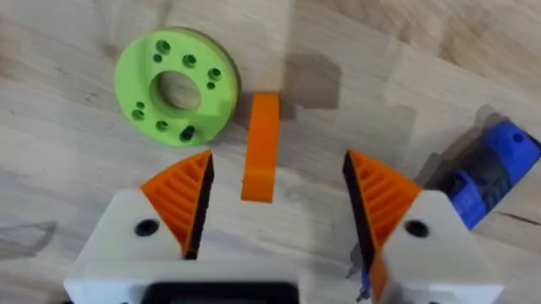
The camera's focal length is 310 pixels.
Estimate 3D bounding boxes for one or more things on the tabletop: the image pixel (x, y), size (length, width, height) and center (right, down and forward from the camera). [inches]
1. orange plastic block: [262, 144], [1.5, 0.7, 3.6], [-0.2, -0.4, 8.4] in
2. green plastic disc: [187, 51], [3.4, 3.3, 0.8], [-2.7, -1.9, 9.1] in

